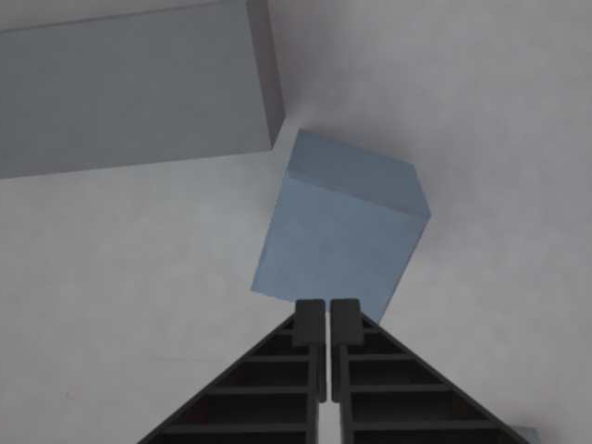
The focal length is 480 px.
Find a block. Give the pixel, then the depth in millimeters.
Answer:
[106, 92], 132 millimeters

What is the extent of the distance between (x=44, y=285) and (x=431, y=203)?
0.162 m

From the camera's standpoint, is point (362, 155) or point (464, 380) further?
point (464, 380)

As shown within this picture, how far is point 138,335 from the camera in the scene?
0.218 meters

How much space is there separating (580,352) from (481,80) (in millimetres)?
130

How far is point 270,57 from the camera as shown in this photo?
14.7 cm

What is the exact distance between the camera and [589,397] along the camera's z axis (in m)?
0.213

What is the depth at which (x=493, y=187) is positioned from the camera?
17.1 cm

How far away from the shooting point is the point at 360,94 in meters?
0.160

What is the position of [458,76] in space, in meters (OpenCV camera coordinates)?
(0.053, -0.048, 0.155)

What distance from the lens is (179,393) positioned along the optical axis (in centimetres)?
23.3

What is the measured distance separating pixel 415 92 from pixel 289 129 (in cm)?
4.5

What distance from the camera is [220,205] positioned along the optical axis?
18.5 cm

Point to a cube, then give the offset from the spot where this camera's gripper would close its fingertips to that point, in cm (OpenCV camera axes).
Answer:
[341,226], offset (0.5, -2.4, 2.3)

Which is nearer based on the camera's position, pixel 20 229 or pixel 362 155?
pixel 362 155

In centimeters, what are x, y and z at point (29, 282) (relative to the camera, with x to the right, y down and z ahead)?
(-11.1, 2.5, 20.9)

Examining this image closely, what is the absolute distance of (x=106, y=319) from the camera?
0.215 metres

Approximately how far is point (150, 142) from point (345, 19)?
7.1 centimetres

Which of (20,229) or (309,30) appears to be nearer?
(309,30)
